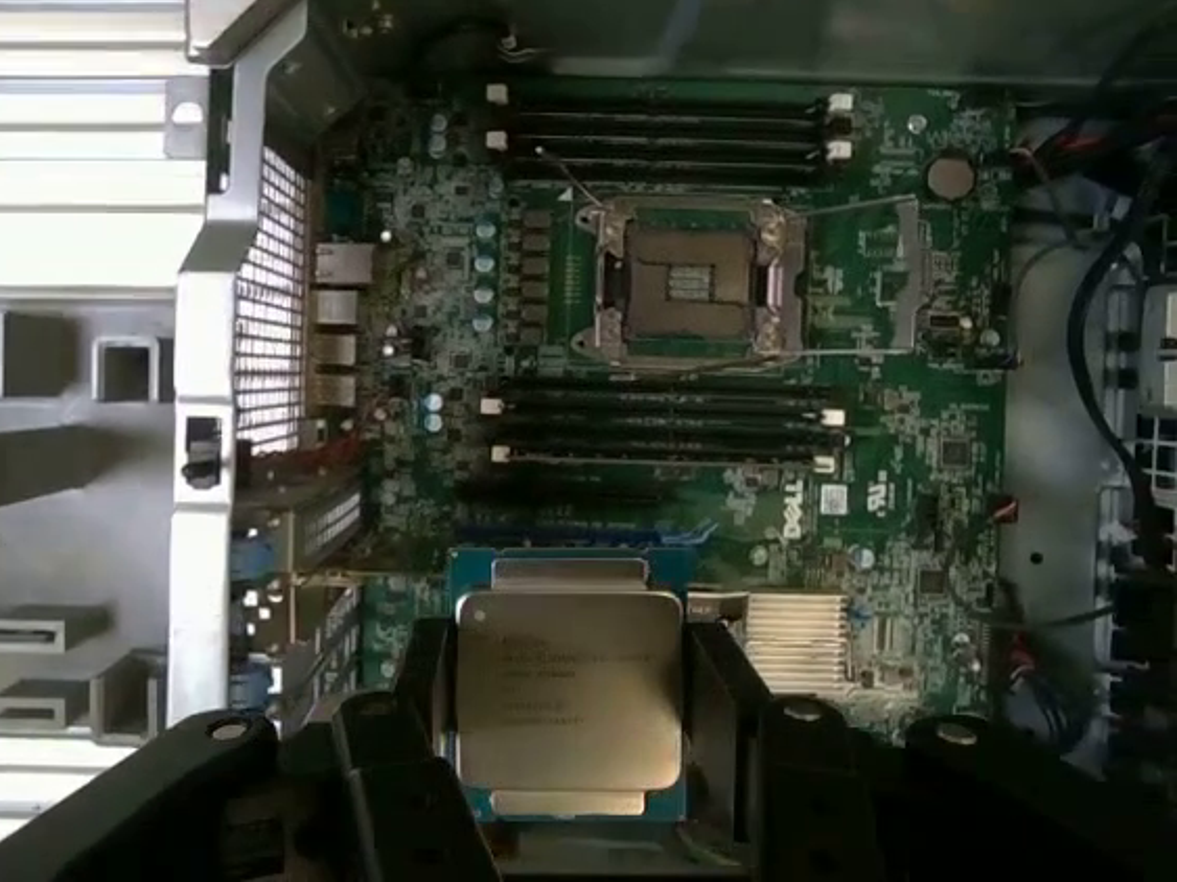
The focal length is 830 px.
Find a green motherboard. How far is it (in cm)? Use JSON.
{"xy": [885, 571], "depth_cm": 36.9}
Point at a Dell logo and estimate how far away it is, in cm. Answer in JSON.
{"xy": [793, 506], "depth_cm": 37.0}
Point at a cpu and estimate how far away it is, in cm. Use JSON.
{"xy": [569, 701], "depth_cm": 13.8}
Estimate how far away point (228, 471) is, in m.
0.23
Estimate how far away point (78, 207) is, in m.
0.40
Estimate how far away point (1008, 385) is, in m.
0.38
